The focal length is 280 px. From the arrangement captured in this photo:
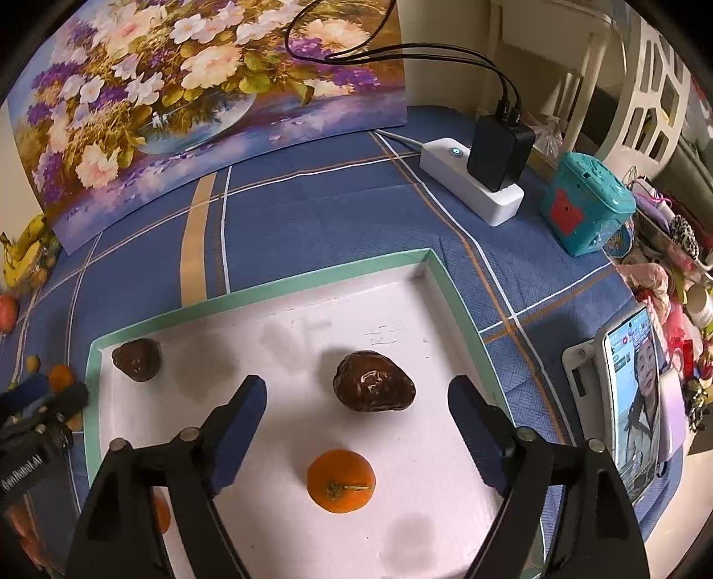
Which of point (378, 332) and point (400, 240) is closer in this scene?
point (378, 332)

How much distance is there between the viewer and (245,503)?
0.13 m

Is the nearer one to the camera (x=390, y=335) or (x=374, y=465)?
(x=374, y=465)

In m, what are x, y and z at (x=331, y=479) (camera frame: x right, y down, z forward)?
(-0.012, 0.083, 0.111)

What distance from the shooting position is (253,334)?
0.598ft

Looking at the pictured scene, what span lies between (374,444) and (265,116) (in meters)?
0.36

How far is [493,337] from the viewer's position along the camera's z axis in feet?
0.57

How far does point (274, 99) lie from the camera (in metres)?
0.25

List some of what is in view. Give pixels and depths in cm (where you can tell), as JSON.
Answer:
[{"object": "orange", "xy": [340, 481], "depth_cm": 11.0}, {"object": "flower painting", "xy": [200, 89]}, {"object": "power strip", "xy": [472, 187], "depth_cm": 22.3}]

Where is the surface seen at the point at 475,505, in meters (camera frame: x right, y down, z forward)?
(0.073, 0.121, 0.121)

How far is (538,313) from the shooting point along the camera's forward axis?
18.0cm

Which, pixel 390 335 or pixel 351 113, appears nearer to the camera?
pixel 390 335

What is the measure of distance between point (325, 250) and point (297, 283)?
0.164ft

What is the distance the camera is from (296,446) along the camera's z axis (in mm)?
145

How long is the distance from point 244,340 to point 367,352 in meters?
0.09

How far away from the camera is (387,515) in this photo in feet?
0.40

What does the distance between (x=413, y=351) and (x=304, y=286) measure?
8.3 centimetres

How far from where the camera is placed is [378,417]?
15.3 cm
